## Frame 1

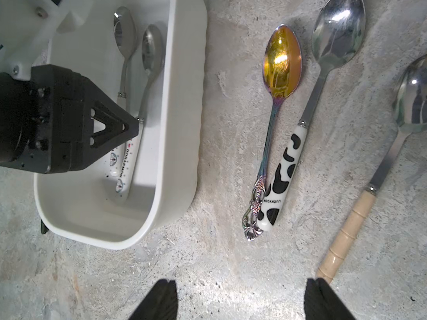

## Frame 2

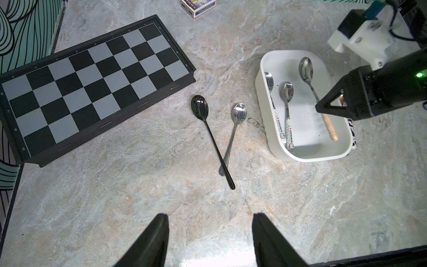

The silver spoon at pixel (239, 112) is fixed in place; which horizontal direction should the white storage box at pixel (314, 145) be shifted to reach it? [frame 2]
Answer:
left
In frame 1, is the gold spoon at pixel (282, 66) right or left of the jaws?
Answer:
right
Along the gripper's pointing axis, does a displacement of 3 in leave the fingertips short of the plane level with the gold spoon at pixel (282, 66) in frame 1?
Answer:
Yes
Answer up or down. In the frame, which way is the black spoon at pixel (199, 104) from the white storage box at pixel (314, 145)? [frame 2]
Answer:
up
